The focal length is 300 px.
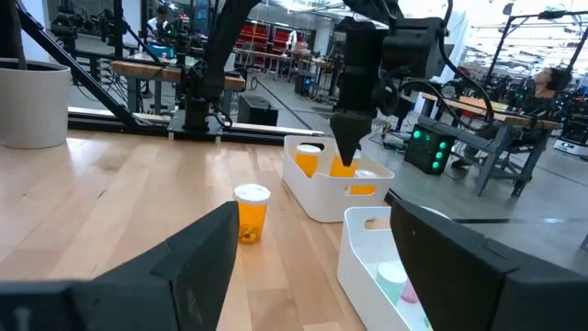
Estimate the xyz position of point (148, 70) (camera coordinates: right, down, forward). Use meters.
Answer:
(-0.627, -0.411, 1.268)

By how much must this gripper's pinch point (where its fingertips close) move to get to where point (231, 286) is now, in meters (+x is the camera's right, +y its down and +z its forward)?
(-0.077, 0.108, 0.201)

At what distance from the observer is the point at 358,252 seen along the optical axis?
1.237 ft

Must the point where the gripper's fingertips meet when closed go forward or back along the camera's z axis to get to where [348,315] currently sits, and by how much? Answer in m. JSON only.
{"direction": "forward", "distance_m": 0.195}

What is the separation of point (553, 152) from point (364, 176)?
206.88 inches

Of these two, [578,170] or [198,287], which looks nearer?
[198,287]

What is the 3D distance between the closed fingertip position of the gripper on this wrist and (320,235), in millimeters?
330

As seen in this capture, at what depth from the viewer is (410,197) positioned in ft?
8.314

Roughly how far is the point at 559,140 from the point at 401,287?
5.408 metres

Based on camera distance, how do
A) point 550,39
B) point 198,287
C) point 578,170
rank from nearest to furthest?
point 198,287, point 550,39, point 578,170

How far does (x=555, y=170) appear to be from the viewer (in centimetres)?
395.8

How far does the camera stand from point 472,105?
248.4 centimetres

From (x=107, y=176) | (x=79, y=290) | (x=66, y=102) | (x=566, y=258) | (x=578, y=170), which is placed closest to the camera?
(x=79, y=290)

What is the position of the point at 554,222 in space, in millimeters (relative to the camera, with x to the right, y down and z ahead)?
(2288, 502, 2578)

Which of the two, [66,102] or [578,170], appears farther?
[578,170]

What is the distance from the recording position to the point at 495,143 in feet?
8.947

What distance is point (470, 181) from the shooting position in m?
3.185

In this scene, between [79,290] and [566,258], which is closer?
[79,290]

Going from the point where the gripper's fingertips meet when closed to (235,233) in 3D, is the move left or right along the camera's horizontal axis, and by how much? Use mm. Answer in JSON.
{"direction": "left", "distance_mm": 30}

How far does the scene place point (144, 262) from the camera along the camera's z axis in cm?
6.5

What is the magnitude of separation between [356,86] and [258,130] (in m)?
0.418

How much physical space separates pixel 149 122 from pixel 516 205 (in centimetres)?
328.8

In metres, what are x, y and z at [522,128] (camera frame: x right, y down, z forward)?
(2.171, -0.357, 2.791)

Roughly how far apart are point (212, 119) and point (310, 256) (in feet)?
1.711

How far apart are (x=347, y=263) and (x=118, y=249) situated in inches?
10.04

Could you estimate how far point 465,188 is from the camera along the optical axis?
2976 millimetres

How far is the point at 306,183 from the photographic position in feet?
1.586
